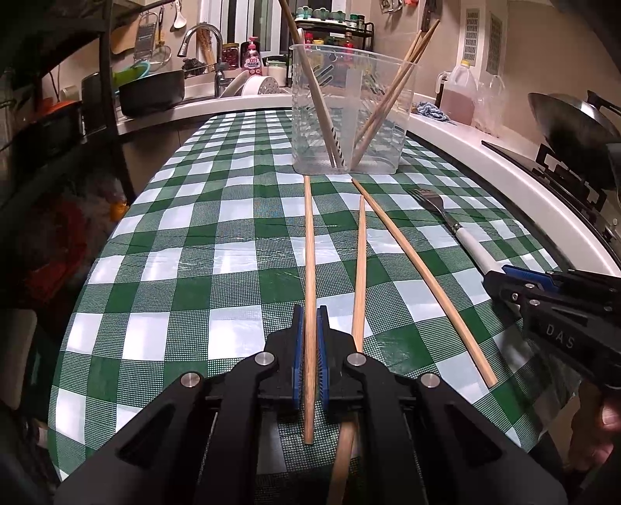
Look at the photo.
[request] Camera-wise, the surface at (236, 118) or the surface at (329, 291), which is closer? Reply in plain English.
[reply] The surface at (329, 291) is closest.
[request] Camera-wise, the surface at (243, 166) or the surface at (135, 136), which is closer? Reply in plain English.
[reply] The surface at (243, 166) is closest.
[request] Camera-wise, the surface at (390, 378) or the surface at (476, 302), which is closer? Reply in plain English.
[reply] The surface at (390, 378) is closest.
[request] Let me know the depth of the surface at (327, 336). Report lengths in m. Reply in plain English.
[reply] 0.097 metres.
[request] The surface at (243, 166) from the surface at (476, 302), distance in m? Reply in plain English.
[reply] approx 0.289 metres
[request] Q: distance between the surface at (390, 378) and the surface at (236, 118) in m? Reply in plain English.
[reply] Best guess: 0.662 metres.
